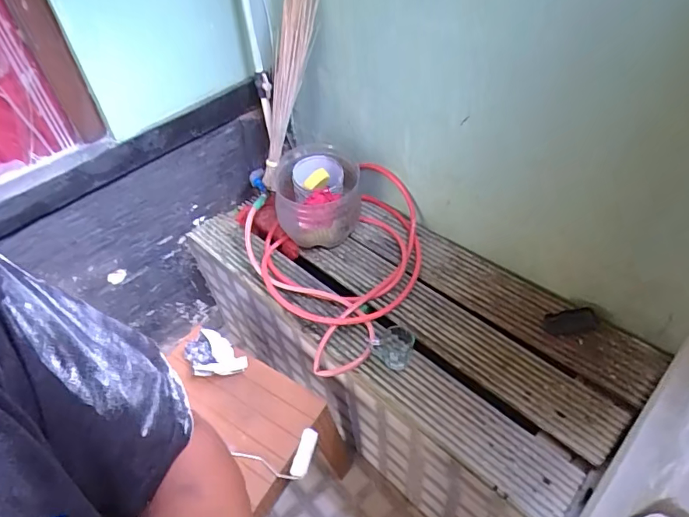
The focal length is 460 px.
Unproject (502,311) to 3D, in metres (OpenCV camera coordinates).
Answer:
(0.373, 0.127, 1.123)

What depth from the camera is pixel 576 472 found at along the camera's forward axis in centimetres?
89.7

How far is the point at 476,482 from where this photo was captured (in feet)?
3.059

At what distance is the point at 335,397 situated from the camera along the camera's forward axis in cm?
127.8

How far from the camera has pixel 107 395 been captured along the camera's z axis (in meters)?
0.255

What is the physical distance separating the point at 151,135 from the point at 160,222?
0.877 ft

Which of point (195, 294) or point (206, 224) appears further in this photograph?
point (195, 294)

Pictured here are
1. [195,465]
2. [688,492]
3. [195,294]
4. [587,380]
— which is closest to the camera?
[195,465]

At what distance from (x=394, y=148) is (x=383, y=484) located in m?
0.960

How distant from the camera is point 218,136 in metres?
1.211

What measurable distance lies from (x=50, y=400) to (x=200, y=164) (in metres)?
1.112

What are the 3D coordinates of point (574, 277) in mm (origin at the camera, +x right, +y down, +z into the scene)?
(516, 43, 1078)

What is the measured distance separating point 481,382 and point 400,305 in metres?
0.259

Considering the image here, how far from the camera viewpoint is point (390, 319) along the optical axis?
1146mm

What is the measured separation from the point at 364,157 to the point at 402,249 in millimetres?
271

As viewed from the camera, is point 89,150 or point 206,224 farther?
point 206,224

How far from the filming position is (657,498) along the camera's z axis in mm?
396

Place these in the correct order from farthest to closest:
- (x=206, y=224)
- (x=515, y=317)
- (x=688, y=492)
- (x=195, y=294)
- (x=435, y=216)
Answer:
(x=195, y=294) > (x=206, y=224) > (x=435, y=216) > (x=515, y=317) > (x=688, y=492)

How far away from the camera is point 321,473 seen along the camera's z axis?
1.403 m

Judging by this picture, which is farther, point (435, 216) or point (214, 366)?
point (435, 216)

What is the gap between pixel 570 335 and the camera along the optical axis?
41.78 inches

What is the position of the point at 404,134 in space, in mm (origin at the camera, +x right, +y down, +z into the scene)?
(143, -300, 1131)

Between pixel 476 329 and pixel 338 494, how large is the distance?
676 mm
